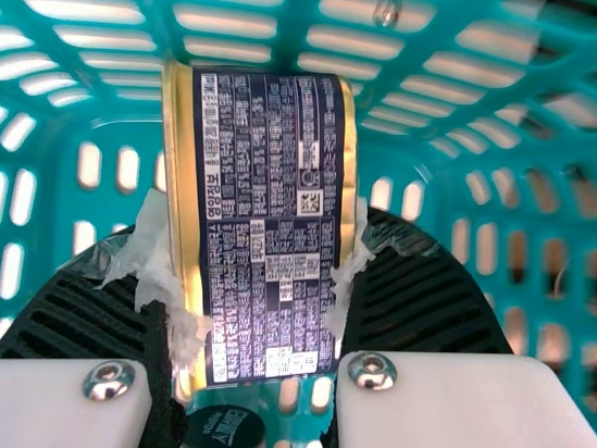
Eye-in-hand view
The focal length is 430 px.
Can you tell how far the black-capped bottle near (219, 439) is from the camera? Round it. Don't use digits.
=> Eighteen centimetres.
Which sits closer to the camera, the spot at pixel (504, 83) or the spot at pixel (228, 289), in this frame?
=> The spot at pixel (228, 289).
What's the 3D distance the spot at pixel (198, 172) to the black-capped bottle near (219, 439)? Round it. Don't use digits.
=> Fourteen centimetres.
